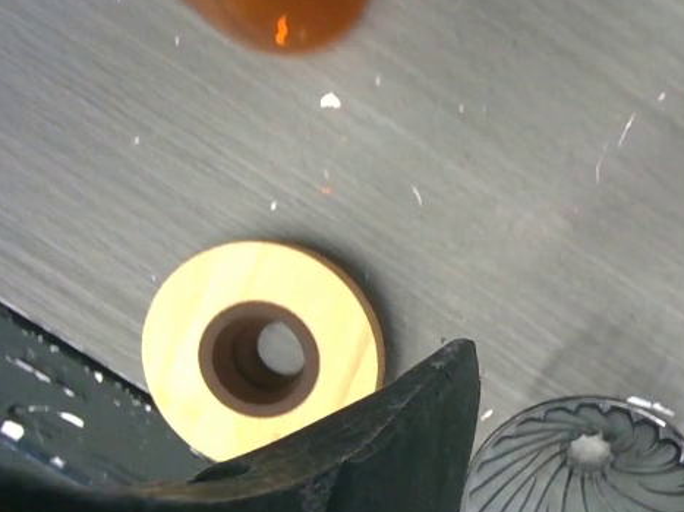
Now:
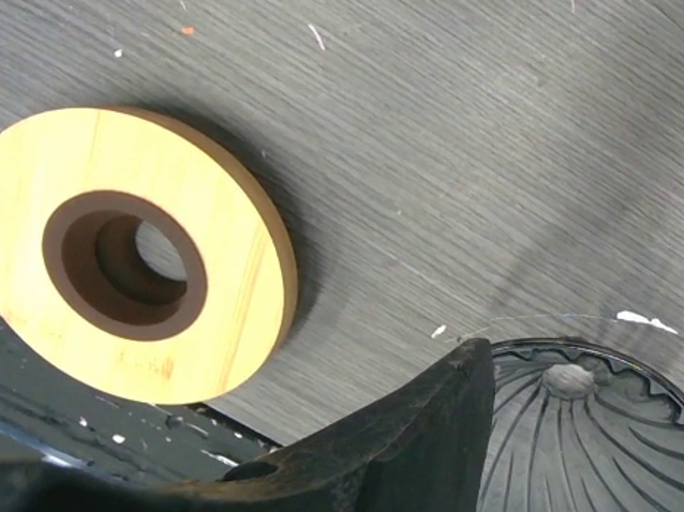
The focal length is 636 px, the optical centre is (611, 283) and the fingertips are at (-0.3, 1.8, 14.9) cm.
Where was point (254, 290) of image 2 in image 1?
[355, 374]
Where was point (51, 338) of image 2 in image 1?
[188, 417]
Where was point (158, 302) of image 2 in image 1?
[274, 389]
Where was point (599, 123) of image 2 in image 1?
[615, 256]
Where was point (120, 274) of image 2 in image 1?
[248, 369]
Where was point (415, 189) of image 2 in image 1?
[477, 303]
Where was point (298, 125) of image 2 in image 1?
[396, 256]
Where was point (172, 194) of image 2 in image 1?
[303, 303]
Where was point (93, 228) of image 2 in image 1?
[235, 330]
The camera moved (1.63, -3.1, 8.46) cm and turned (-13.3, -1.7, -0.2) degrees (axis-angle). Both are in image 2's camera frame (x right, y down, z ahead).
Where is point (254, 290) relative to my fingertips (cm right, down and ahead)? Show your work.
Match in image 1: (355, 374)
Lens distortion: small
Without the rotation = (355, 374) rotated by (13.3, 1.7, 0.2) degrees = (378, 225)
Shift in x = 378 - 254 = 124 px
Pixels from centre = 378 - 611 = -233 px
Depth = (focal length * move right - pixels from centre * move ahead) / shift = (636 * 1.63 - (-233) * 8.46) / 124 = (1036.68 - (-1971.18)) / 124 = 3007.86 / 124 = 24.3 cm
Right of the camera ≈ -13.8 cm
Down from the camera ≈ 0.3 cm
From the fingertips = (right, down, depth) - fingertips = (-13.8, 0.3, 24.3) - (-0.3, 1.8, 14.9) = (-13.5, -1.5, 9.4) cm
Is that point where the fingertips would close? no
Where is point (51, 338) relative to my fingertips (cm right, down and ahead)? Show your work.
Match in image 1: (188, 417)
Lens distortion: small
Without the rotation = (188, 417) rotated by (13.3, 1.7, 0.2) degrees = (223, 265)
Shift in x = 223 - 51 = 172 px
Pixels from centre = 223 - 611 = -388 px
Depth = (focal length * move right - pixels from centre * move ahead) / shift = (636 * 1.63 - (-388) * 8.46) / 172 = (1036.68 - (-3282.48)) / 172 = 4319.16 / 172 = 25.1 cm
Right of the camera ≈ -22.4 cm
Down from the camera ≈ 2.2 cm
From the fingertips = (right, down, depth) - fingertips = (-22.4, 2.2, 25.1) - (-0.3, 1.8, 14.9) = (-22.1, 0.4, 10.2) cm
Is that point where the fingertips would close? no
